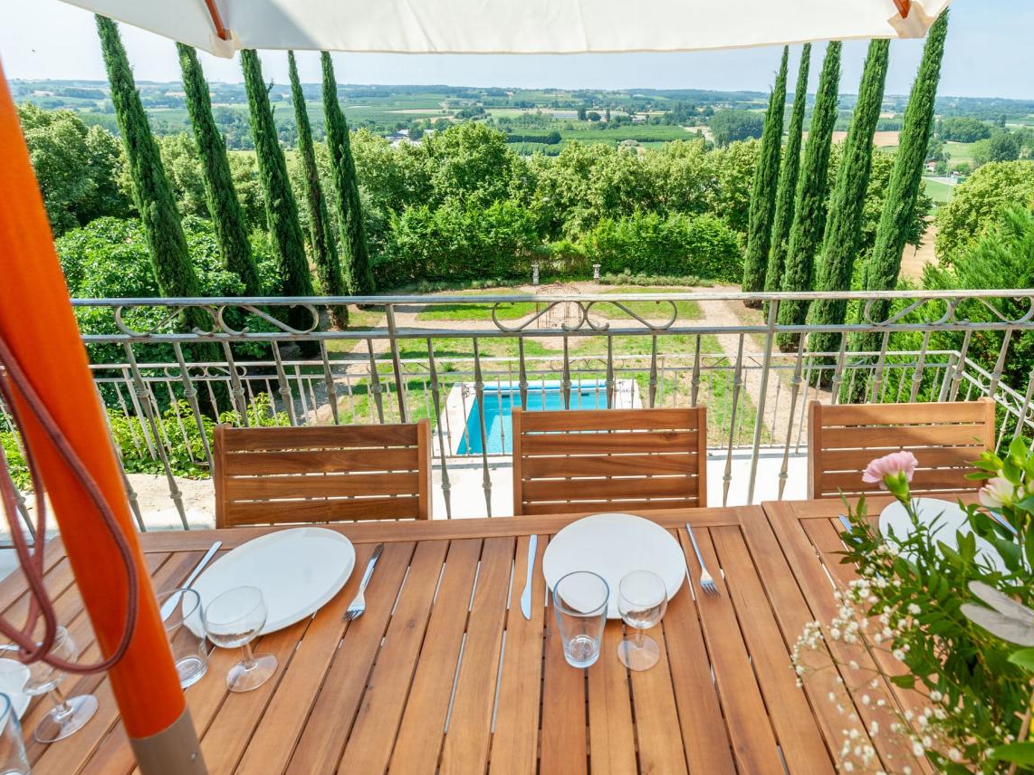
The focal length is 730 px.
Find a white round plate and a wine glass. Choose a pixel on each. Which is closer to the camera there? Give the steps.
White round plate: pixel (282, 573), depth ≈ 117.6 cm
Wine glass: pixel (52, 684), depth ≈ 97.3 cm
Comparison: 97.3 < 117.6
Closer to the camera: wine glass
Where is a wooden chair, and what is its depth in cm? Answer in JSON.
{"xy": [320, 474], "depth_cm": 143.8}
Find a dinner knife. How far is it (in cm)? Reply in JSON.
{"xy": [529, 578], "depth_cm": 117.2}
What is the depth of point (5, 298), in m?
0.556
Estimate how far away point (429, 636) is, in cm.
108.2
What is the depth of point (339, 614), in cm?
112.4
